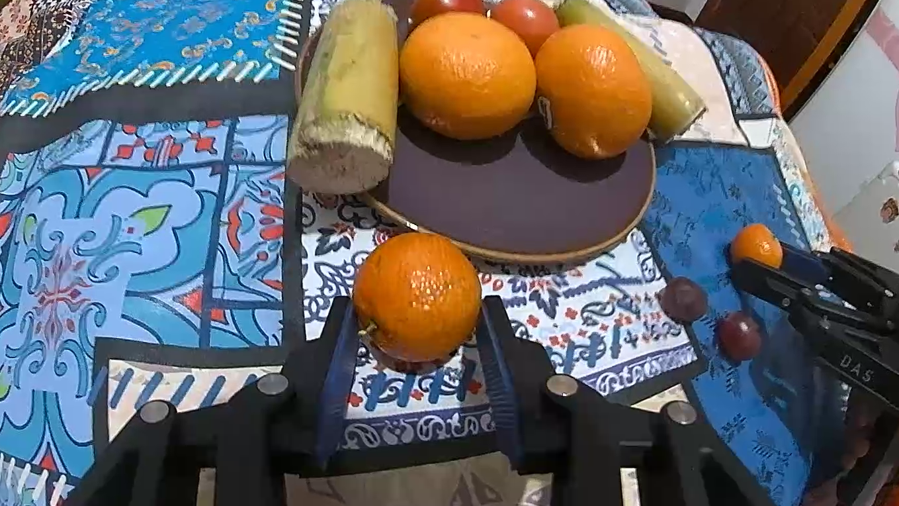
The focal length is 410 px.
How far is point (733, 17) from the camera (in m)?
1.461
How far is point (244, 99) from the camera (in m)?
0.183
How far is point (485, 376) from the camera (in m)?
0.100
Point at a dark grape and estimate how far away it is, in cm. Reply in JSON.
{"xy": [684, 302], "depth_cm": 15.2}
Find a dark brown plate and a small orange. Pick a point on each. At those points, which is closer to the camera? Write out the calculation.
Dark brown plate: pixel (512, 197), depth ≈ 18.0 cm
Small orange: pixel (417, 290), depth ≈ 10.3 cm
Depths: 10.3 < 18.0
Answer: small orange
